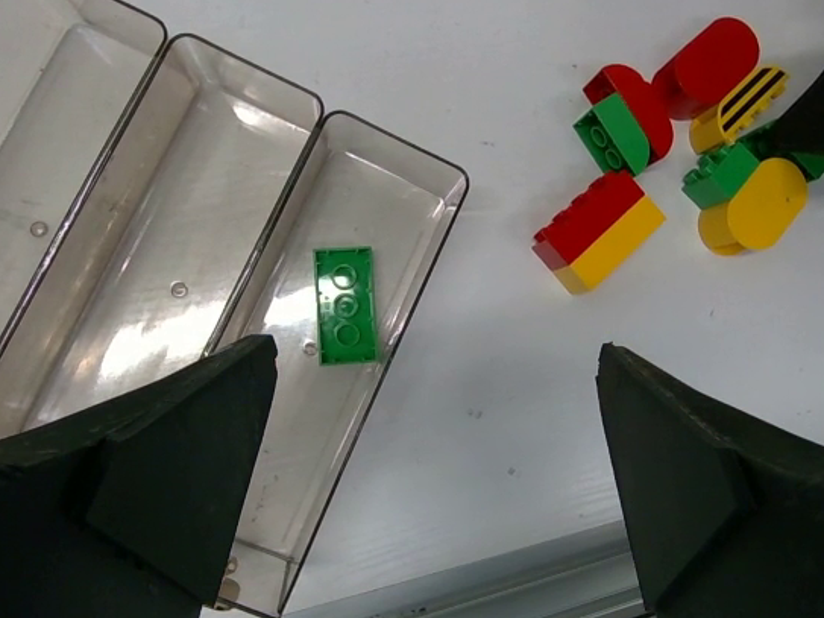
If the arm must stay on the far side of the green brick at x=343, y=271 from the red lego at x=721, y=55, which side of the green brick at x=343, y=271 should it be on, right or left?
left
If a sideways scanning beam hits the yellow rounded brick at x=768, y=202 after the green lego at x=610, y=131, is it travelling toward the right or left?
right
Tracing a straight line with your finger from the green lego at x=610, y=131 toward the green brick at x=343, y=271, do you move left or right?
left
